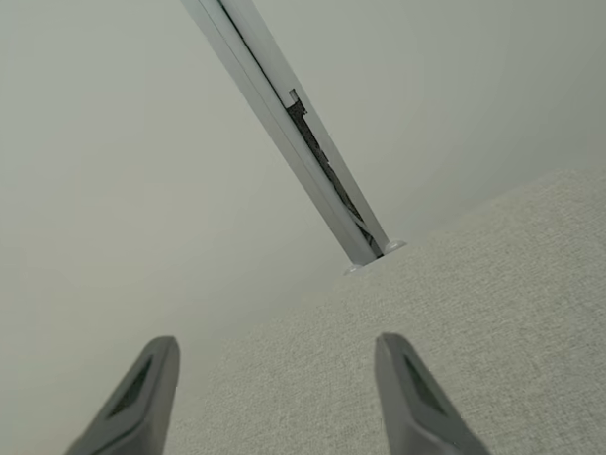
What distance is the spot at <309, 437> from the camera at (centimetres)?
27.1 cm
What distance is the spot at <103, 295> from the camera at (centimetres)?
67.4 cm
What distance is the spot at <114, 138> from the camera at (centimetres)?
58.9 cm
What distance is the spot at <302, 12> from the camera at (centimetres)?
53.2 cm
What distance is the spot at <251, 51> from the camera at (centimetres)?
55.2 cm
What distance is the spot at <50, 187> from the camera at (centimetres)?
61.5 cm
